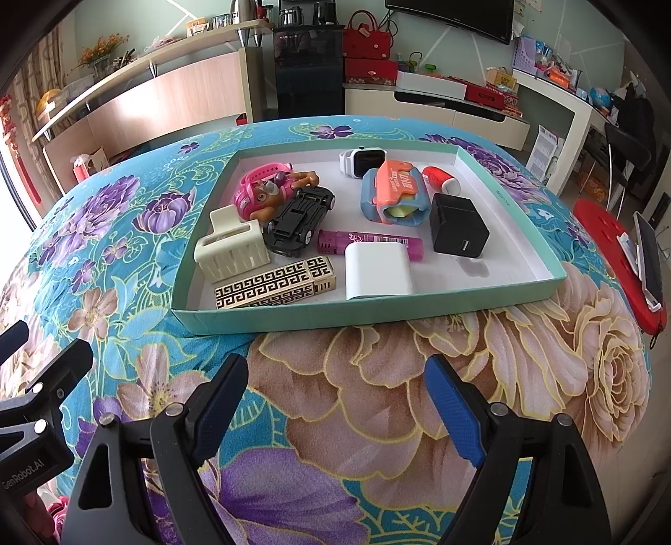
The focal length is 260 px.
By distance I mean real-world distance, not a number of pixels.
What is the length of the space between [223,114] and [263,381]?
1.56 meters

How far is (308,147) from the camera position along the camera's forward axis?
0.909ft

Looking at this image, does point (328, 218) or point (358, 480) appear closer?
point (358, 480)

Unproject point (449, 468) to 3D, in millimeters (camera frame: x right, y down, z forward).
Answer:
(62, 96, 103)

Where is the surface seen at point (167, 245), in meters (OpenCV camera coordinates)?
(-0.163, -0.042, 0.212)

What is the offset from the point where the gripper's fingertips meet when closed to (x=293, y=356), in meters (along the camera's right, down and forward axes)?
(-0.025, 0.004, 0.018)

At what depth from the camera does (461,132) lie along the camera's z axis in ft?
1.27

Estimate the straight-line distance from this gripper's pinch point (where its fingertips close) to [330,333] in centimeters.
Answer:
2.9

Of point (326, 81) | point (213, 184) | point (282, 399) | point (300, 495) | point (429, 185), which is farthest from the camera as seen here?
point (326, 81)

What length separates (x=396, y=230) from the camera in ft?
0.69

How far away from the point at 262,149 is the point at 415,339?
0.27 metres

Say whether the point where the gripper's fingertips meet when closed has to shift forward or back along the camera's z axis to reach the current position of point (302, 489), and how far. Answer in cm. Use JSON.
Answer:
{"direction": "back", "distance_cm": 2.9}

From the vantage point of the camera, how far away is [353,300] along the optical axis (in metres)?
0.14

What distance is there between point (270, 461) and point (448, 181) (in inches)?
9.99

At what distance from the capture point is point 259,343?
0.502 feet

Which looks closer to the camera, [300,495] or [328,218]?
[300,495]

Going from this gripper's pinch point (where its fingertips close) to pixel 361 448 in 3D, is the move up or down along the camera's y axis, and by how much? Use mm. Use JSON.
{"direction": "down", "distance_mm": 47}

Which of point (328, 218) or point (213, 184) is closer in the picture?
point (328, 218)

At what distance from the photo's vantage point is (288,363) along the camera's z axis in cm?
14.5

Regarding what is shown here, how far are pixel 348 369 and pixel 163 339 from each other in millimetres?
131

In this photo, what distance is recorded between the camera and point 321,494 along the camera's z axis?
99mm

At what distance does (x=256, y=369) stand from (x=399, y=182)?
16.6 centimetres

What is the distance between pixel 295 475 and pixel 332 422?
0.04 m

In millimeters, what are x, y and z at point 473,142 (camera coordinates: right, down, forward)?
(251, -263, 360)

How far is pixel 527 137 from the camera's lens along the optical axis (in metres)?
1.26

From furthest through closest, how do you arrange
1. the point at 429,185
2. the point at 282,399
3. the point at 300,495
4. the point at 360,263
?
the point at 429,185 > the point at 360,263 > the point at 282,399 > the point at 300,495

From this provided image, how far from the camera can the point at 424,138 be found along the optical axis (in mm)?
345
